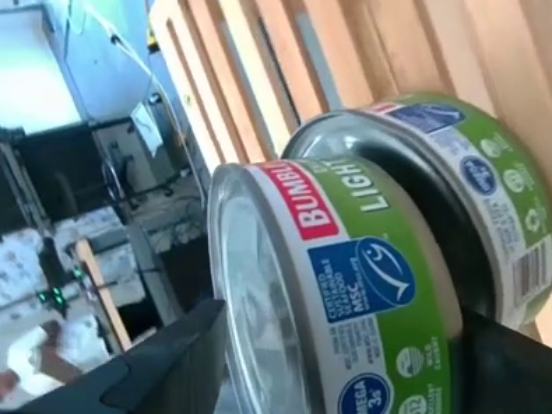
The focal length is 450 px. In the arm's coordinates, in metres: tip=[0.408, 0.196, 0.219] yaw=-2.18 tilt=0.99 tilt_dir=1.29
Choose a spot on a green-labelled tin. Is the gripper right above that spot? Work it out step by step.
Green-labelled tin: at (330, 332)
Spot straight below the gripper: (335, 318)
Gap right in the image ≈ 0.018 m
Gap up in the image ≈ 0.021 m, after correcting for the viewing angle (in raw pixels, the point is below the landing spot)
Image right, in the arm's axes = (cos(yaw), sin(yaw)) = (cos(-2.18), sin(-2.18)) = (-0.572, -0.820)
Image up, in the arm's axes = (-sin(yaw), cos(yaw)) = (0.820, -0.572)
Move = gap right × image right + gap up × image up = 0.018 × (-0.572, -0.820) + 0.021 × (0.820, -0.572) = (0.007, -0.027) m
Goal = tip + move = (0.408, 0.196) + (0.007, -0.027) = (0.415, 0.169) m
Distance to move = √(0.007² + (-0.027)²) = 0.028 m
Lined up (within 0.02 m)? 0.028 ≥ 0.02, so no
